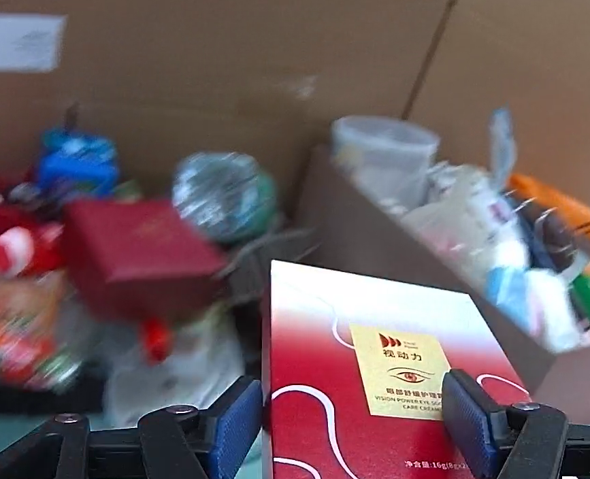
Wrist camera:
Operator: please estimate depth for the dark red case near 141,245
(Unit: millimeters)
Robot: The dark red case near 141,245 is at a depth of 271 millimeters.
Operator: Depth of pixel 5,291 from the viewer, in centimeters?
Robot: The range from the camera to pixel 5,291 is 22.4 centimeters.
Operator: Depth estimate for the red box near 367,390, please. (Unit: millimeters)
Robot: Looking through the camera, the red box near 367,390 is about 146 millimeters away.
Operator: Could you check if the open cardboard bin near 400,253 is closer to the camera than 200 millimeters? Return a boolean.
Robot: false
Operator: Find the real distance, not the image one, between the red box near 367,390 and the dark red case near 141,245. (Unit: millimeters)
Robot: Measured in 3D, the distance from the red box near 367,390 to the dark red case near 141,245 is 169 millimeters.
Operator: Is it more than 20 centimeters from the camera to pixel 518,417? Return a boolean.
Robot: false
